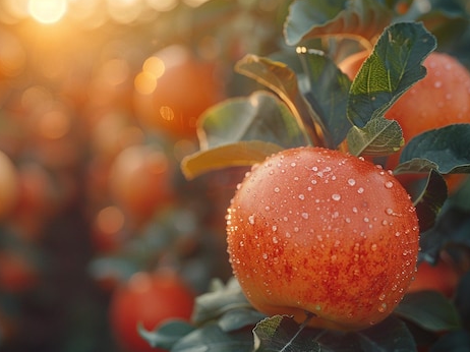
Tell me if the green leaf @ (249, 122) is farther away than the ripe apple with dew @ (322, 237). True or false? true
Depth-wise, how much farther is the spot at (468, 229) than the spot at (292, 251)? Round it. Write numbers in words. eleven centimetres
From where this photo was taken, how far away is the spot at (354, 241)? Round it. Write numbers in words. thirty-five centimetres
